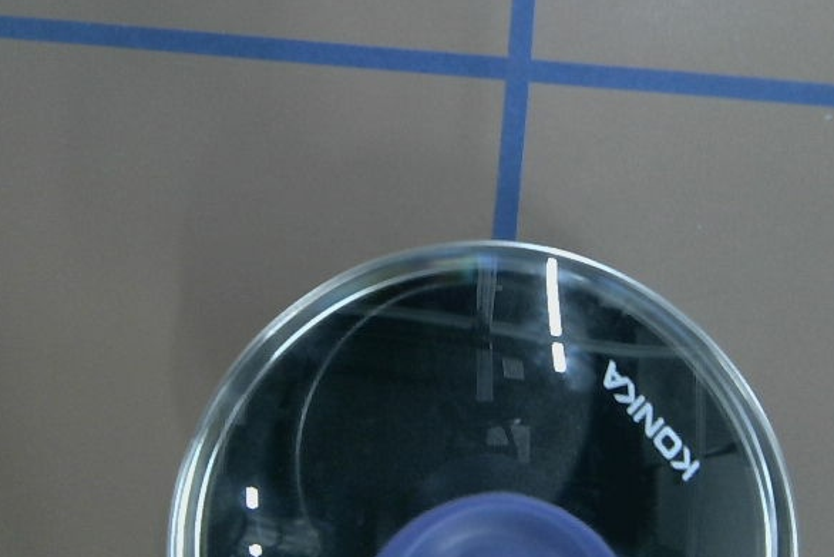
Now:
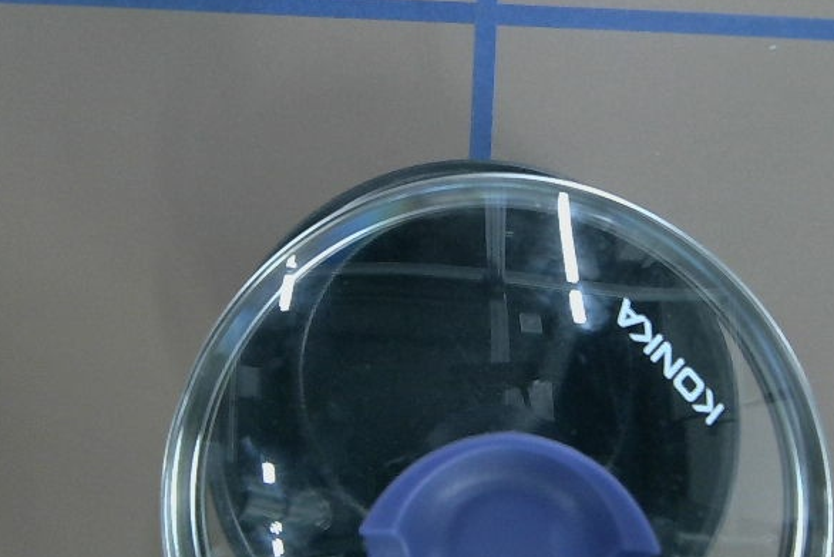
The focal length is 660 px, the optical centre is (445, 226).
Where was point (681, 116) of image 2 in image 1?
[725, 187]
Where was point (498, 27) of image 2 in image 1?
[531, 85]
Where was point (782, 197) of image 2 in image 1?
[833, 280]
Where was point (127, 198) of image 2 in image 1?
[128, 250]
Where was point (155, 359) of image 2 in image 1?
[148, 424]
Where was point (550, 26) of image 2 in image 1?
[586, 85]
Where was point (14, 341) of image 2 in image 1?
[1, 396]
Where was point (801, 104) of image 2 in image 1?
out of view
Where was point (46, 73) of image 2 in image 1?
[51, 114]
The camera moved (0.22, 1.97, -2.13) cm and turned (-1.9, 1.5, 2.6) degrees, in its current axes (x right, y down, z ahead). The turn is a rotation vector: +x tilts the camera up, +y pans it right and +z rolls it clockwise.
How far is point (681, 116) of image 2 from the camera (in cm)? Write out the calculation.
In image 1: (725, 187)
Lens distortion: small
Without the rotation = (725, 187) rotated by (1.9, -1.5, -2.6) degrees = (703, 153)
Parallax in y = 153 - 116 = 37 px
Pixels from centre = 153 - 226 = -73 px
Depth = (focal length * move down - pixels from centre * move ahead) / parallax = (660 * 1.97 - (-73) * (-2.13)) / 37 = (1300.2 - 155.49) / 37 = 1144.71 / 37 = 30.9 cm
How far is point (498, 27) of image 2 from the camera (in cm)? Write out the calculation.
In image 1: (531, 85)
Lens distortion: small
Without the rotation = (531, 85) rotated by (1.9, -1.5, -2.6) degrees = (507, 59)
Parallax in y = 59 - 27 = 32 px
Pixels from centre = 59 - 226 = -167 px
Depth = (focal length * move down - pixels from centre * move ahead) / parallax = (660 * 1.97 - (-167) * (-2.13)) / 32 = (1300.2 - 355.71) / 32 = 944.49 / 32 = 29.5 cm
